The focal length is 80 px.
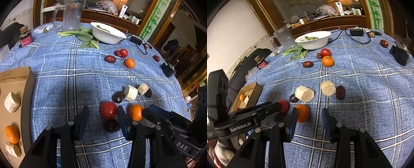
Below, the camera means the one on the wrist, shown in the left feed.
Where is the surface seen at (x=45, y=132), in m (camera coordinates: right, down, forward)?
(-0.059, 0.046, 0.056)

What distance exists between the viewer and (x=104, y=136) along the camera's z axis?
0.115 metres

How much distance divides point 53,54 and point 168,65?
1.525 ft

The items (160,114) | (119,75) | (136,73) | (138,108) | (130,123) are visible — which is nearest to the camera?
(130,123)

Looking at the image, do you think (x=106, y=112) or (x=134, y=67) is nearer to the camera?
(x=106, y=112)

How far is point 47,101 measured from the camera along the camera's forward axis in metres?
0.117

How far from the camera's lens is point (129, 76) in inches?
8.17

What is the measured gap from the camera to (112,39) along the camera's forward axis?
9.48 inches

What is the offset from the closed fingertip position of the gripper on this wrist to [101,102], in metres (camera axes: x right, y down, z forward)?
(-0.002, -0.007, 0.018)

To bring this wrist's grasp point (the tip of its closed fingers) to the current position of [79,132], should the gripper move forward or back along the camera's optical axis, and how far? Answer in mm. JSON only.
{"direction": "back", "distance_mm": 62}

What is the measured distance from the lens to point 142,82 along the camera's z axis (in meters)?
0.211

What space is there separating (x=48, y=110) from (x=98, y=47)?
222mm

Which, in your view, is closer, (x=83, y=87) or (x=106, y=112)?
(x=106, y=112)

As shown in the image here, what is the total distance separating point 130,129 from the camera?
0.227ft

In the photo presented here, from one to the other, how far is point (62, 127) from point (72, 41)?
10.39 inches

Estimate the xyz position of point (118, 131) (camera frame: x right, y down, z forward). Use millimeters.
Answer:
(27, 80, 127)

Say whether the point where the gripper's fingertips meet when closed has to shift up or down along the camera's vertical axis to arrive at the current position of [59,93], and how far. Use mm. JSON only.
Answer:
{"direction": "up", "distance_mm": 22}

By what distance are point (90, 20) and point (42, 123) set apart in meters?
0.888

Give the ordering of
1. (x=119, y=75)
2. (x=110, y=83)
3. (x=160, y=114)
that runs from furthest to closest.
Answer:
(x=119, y=75) > (x=110, y=83) > (x=160, y=114)

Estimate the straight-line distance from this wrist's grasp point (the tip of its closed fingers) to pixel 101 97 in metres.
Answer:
0.026

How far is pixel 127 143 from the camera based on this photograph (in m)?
0.117

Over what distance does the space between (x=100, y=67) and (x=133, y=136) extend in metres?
0.170

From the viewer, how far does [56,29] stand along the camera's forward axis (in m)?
0.267

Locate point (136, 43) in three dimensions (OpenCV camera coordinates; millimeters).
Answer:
(199, -260, 385)

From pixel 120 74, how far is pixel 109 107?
11.1 cm

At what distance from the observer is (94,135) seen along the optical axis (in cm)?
11.2
